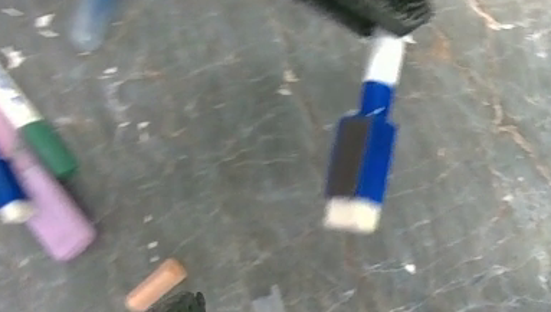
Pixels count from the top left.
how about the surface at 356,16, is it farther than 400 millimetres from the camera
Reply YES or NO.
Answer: NO
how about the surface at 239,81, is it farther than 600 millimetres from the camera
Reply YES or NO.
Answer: NO
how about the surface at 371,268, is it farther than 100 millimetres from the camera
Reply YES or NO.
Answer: YES
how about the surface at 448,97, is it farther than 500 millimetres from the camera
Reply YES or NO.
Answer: NO
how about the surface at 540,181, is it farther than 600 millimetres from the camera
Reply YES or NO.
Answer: NO
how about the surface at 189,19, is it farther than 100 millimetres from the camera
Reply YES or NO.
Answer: YES
